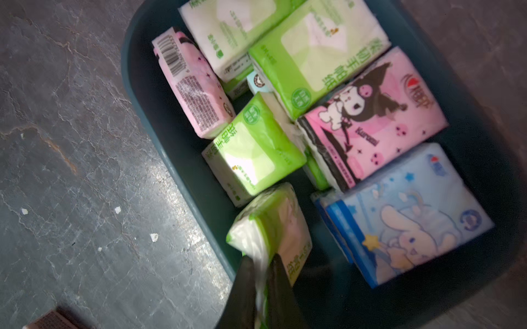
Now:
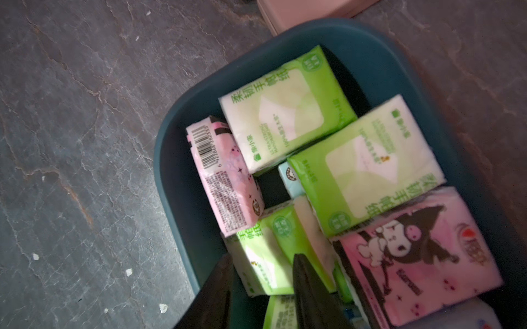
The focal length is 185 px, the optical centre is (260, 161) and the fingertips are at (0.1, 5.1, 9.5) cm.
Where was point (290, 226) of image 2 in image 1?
[258, 111]
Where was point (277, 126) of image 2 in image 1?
[235, 21]
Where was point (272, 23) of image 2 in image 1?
out of view
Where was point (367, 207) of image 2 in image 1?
[324, 80]
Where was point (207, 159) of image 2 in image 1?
[175, 67]
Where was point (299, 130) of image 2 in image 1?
[254, 20]
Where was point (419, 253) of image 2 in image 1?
[372, 108]
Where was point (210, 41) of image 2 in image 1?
out of view
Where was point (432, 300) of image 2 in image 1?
[387, 147]
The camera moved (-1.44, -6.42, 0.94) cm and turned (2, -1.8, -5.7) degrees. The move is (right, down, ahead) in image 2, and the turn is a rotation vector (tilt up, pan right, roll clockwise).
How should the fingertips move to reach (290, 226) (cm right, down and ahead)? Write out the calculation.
Same point in image 1: (258, 111)
Lens distortion: small
Without the rotation = (258, 111) rotated by (-2, 1.8, 5.7) degrees = (268, 118)
Parallax in y = 118 - 226 = -108 px
Pixels from centre = 118 - 161 = -43 px
Depth = (focal length * move down - pixels from centre * move ahead) / parallax = (185 * (-6.42) - (-43) * 0.94) / (-108) = (-1187.7 - (-40.42)) / (-108) = -1147.28 / (-108) = 10.6 cm
Right of the camera ≈ 1.7 cm
Down from the camera ≈ 3.5 cm
Offset = (right, down, depth) - fingertips = (1.7, 3.5, 10.6) - (0.1, 5.1, 9.5) = (1.6, -1.6, 1.1) cm
Between the fingers? no
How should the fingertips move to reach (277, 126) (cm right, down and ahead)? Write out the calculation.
Same point in image 1: (235, 21)
Lens distortion: small
Without the rotation = (235, 21) rotated by (-2, 1.8, 5.7) degrees = (255, 30)
Parallax in y = 30 - 126 = -96 px
Pixels from centre = 30 - 161 = -131 px
Depth = (focal length * move down - pixels from centre * move ahead) / parallax = (185 * (-6.42) - (-131) * 0.94) / (-96) = (-1187.7 - (-123.14)) / (-96) = -1064.56 / (-96) = 11.1 cm
Right of the camera ≈ 1.1 cm
Down from the camera ≈ -1.9 cm
Offset = (right, down, depth) - fingertips = (1.1, -1.9, 11.1) - (0.1, 5.1, 9.5) = (1.0, -7.0, 1.6) cm
Between the fingers? no
